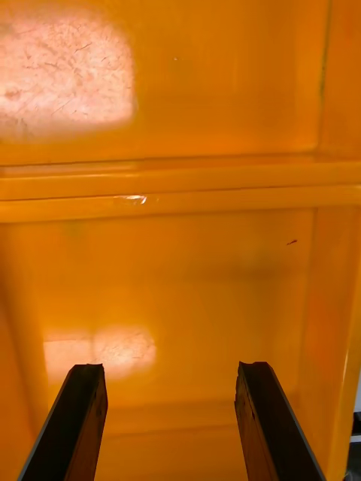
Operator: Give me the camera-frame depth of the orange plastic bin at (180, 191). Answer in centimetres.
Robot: 20
